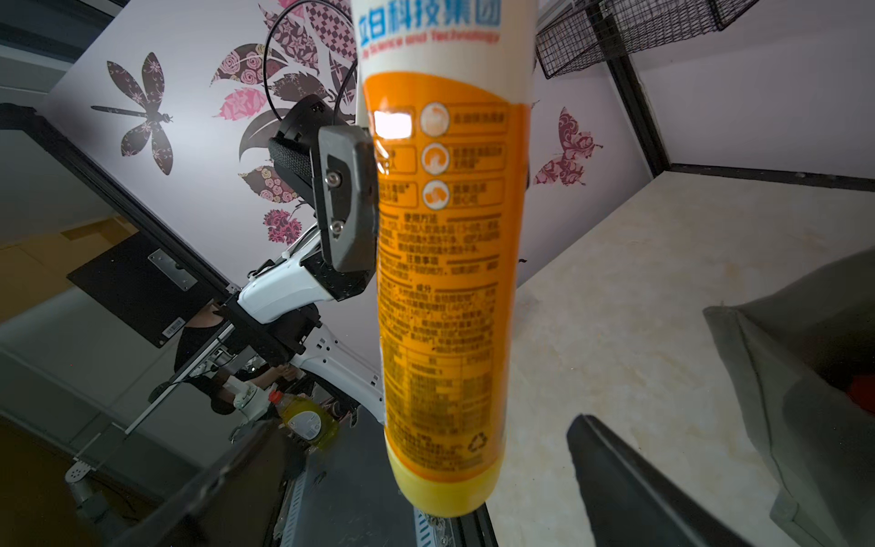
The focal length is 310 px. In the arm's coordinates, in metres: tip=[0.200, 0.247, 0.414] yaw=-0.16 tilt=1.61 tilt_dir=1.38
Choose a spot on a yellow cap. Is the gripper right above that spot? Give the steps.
Yellow cap: at (445, 500)
Where the gripper would land: (433, 442)
Offset right in the picture ≈ -0.011 m, ignoring height (the point only appears right of the landing spot because of the viewpoint)
Offset up in the picture ≈ -0.002 m
Picture right, in the arm's axes = (cos(yaw), sin(yaw)) = (cos(-0.16), sin(-0.16)) = (0.987, -0.159)
Picture up, in the arm's axes = (-sin(yaw), cos(yaw)) = (0.159, 0.987)
Move = offset right * picture right + offset up * picture up = -0.011 * (0.987, -0.159) + (-0.002) * (0.159, 0.987) = (-0.011, 0.000) m
New position = tip + move = (0.200, 0.247) + (-0.011, 0.000) = (0.189, 0.247) m
Distance to move = sqrt((-0.011)^2 + 0.000^2) = 0.011 m
Lined up (within 0.02 m)? 0.011 < 0.02, so yes
